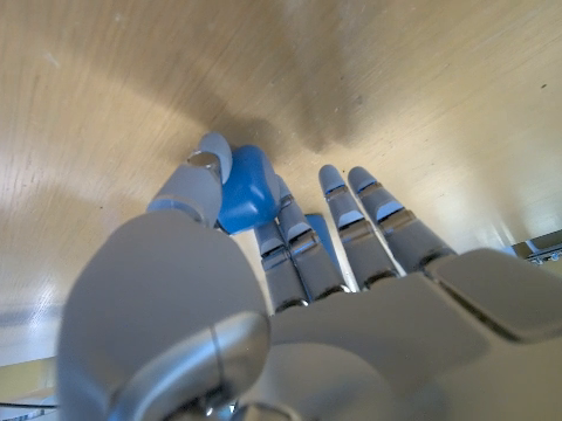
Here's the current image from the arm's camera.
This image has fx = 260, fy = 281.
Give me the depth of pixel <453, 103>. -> around 0.178 m
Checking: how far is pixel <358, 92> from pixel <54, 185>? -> around 0.182 m
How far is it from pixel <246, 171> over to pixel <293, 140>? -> around 0.053 m
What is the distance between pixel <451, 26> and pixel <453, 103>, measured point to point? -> around 0.062 m
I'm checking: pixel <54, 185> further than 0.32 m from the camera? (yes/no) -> no
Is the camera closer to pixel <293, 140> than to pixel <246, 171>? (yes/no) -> no
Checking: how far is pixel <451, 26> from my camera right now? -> around 0.128 m
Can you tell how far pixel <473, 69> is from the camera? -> around 0.156 m
